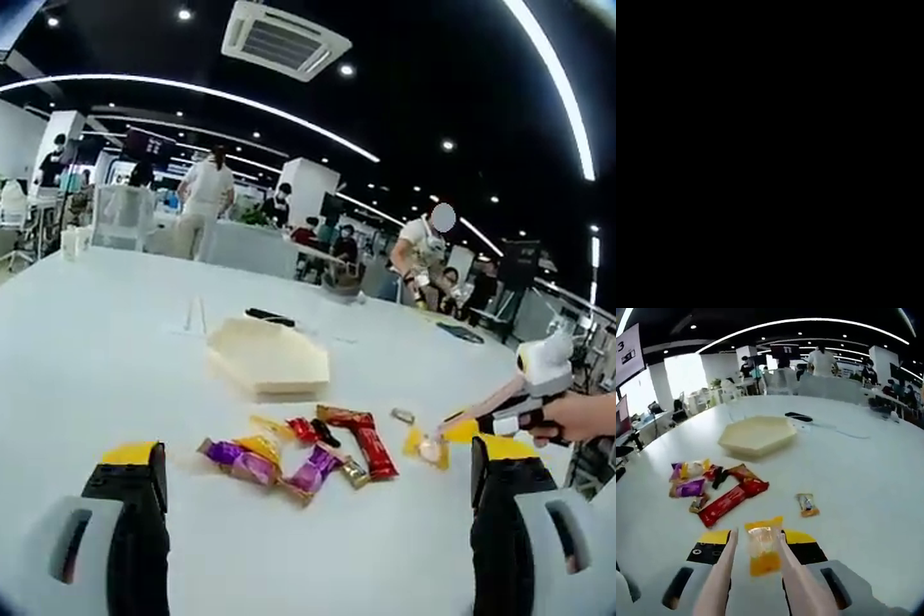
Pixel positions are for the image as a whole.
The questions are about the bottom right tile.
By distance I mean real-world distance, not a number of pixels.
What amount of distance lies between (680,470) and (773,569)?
0.28m

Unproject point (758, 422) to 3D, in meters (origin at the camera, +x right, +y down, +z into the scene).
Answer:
(-0.038, -0.135, 0.444)

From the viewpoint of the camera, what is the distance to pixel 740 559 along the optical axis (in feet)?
0.44

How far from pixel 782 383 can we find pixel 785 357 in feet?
3.20

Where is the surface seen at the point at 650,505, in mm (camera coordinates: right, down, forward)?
(-258, 95, 198)

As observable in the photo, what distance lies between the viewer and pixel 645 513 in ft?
0.59

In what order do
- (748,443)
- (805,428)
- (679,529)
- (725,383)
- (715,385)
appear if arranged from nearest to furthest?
1. (679,529)
2. (748,443)
3. (805,428)
4. (725,383)
5. (715,385)

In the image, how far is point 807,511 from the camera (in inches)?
7.09

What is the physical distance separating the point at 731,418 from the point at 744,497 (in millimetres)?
462

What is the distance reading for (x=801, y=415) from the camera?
481 millimetres

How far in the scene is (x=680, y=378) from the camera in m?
3.51

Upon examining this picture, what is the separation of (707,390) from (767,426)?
172.19 inches

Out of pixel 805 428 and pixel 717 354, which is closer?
pixel 805 428

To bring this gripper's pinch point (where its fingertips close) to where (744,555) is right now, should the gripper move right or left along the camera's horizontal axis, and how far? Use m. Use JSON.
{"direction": "left", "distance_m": 0.029}

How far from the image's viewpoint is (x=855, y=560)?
0.368ft

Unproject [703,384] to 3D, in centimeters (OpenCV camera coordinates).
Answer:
(-263.3, -320.7, 439.2)

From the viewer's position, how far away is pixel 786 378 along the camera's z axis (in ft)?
5.83

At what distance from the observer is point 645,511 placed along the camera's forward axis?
0.605 feet

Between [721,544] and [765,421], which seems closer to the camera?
[721,544]

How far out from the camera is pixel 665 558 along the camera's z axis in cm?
11.8

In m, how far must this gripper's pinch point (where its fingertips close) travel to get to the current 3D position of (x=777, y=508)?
0.07

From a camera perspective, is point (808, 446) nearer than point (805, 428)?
Yes

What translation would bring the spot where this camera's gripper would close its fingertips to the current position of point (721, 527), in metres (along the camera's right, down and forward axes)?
(-0.067, 0.035, 0.045)

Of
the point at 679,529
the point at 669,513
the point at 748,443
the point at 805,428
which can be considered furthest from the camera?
the point at 805,428

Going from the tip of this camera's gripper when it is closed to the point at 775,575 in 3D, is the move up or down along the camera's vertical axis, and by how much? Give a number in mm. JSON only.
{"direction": "down", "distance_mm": 69}

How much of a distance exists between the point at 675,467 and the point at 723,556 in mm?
297

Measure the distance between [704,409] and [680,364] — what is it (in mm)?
2264
